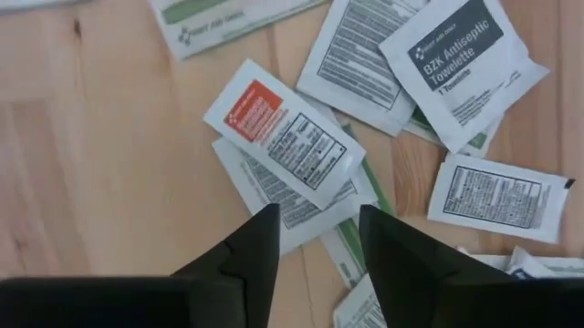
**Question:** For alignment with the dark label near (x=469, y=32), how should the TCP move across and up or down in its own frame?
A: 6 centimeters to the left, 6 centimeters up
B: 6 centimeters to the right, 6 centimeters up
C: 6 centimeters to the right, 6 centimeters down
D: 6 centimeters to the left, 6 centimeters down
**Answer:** B

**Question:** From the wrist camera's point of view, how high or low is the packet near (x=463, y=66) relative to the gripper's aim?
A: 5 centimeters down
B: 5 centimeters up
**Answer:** B

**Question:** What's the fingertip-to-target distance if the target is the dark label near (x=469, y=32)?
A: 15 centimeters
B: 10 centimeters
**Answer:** B

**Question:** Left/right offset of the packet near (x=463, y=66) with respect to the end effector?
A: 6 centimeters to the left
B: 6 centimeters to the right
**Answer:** B

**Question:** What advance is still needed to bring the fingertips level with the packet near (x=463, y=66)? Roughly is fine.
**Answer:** 3 centimeters

